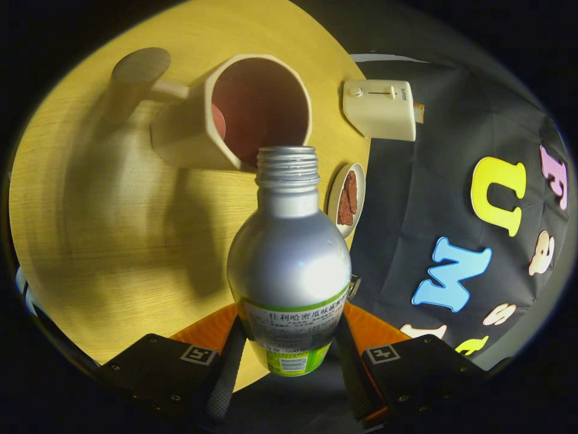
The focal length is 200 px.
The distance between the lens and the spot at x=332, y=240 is 8.5 cm.
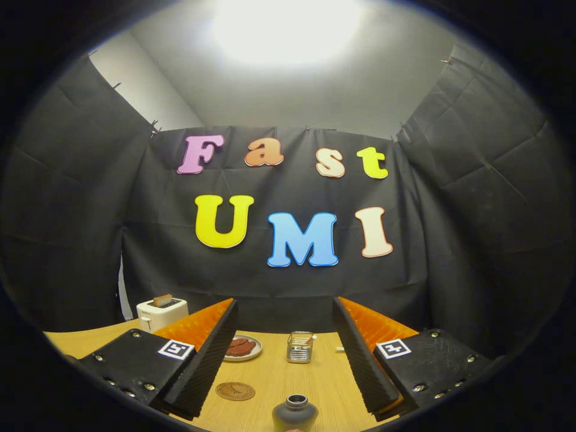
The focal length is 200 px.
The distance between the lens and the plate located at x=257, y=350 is 48.7 cm.
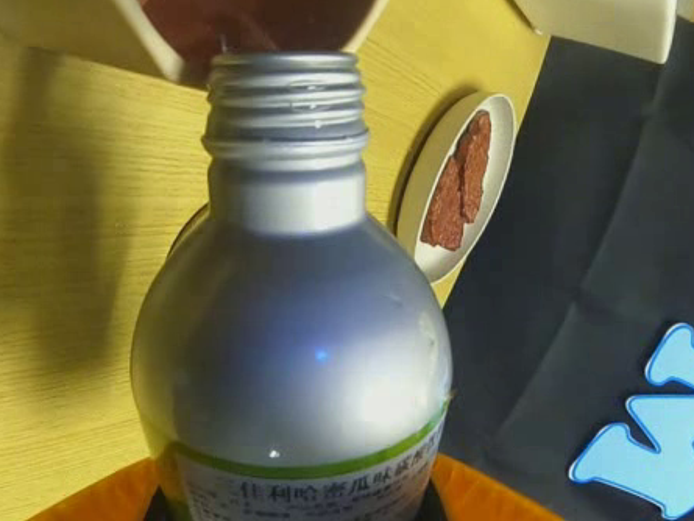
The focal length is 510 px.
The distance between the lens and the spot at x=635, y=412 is 66.7 cm.
